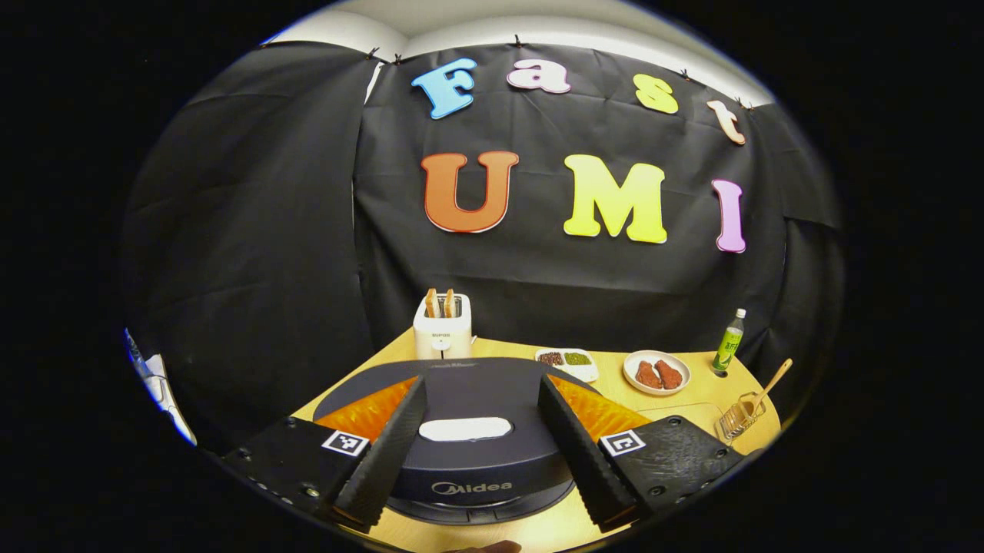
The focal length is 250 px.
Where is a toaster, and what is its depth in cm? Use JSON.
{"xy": [443, 326], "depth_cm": 45.6}
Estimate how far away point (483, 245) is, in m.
0.712
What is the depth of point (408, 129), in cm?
66.6
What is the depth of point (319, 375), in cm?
66.6
